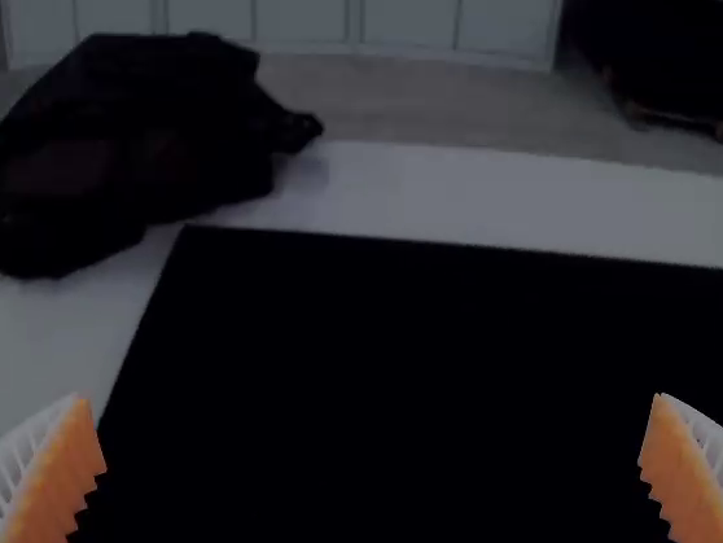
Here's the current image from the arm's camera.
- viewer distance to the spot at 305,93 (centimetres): 283.5
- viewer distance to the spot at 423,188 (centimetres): 89.4
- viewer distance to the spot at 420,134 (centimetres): 258.5
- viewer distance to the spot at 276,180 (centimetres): 89.9
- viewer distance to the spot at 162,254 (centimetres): 76.8
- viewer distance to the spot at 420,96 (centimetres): 285.6
